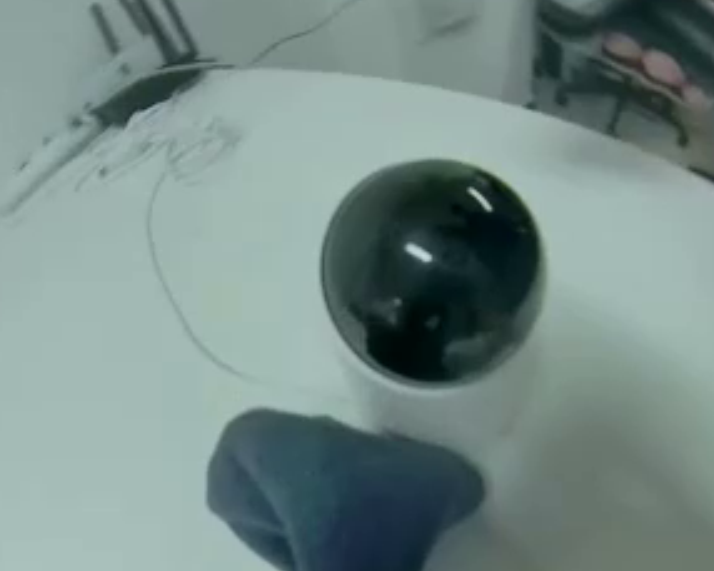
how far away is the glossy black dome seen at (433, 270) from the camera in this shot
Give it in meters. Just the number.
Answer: 0.088
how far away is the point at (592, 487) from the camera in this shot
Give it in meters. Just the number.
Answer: 0.134
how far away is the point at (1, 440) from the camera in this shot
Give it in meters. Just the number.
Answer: 0.209
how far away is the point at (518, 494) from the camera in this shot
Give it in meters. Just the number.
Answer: 0.138
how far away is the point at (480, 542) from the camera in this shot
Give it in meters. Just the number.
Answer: 0.128
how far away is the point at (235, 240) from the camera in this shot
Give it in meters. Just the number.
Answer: 0.291
